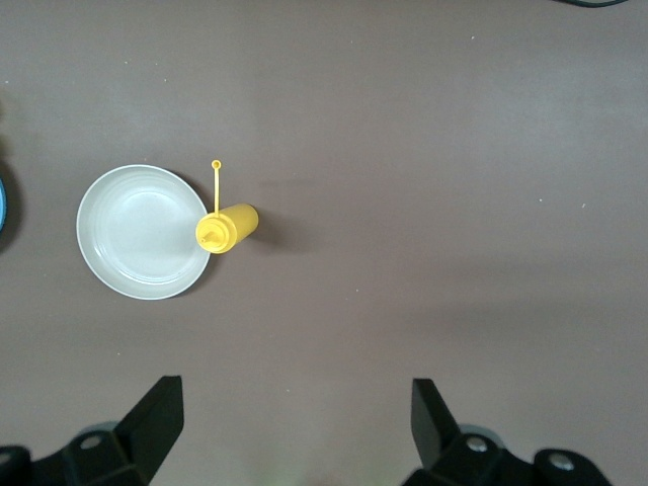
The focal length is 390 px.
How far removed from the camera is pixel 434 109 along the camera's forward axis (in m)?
0.552

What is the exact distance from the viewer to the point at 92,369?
0.633 metres

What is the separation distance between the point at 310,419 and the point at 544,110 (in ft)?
1.943

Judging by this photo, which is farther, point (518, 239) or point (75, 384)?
point (75, 384)

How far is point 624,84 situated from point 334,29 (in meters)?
0.411

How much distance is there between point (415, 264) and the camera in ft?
1.947

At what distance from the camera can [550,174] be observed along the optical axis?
0.567 metres

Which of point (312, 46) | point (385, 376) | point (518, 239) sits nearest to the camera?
point (312, 46)

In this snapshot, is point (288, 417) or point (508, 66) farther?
point (288, 417)

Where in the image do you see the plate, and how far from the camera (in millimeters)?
(142, 231), 584 millimeters

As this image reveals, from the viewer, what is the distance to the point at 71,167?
574mm

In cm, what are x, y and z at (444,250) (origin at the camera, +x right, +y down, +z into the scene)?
(17.8, 0.9, 58.9)

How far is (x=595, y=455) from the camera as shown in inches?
25.61

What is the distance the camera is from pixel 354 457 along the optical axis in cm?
65.7

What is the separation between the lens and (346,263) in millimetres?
594

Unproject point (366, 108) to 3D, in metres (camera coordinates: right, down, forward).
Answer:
(0.056, -0.192, 0.553)

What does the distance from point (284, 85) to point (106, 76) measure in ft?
0.825

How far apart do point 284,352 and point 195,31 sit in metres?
0.487
